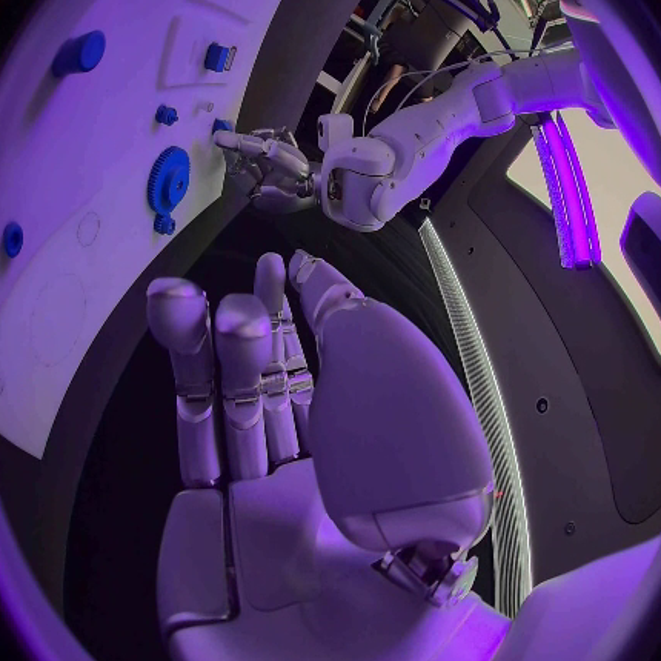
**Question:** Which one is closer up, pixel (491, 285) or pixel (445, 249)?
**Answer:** pixel (491, 285)

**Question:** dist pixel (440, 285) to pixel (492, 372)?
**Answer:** 1.06 m

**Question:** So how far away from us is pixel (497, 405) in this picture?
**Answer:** 1.05 m

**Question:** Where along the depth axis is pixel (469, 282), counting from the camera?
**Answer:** 1.70 m

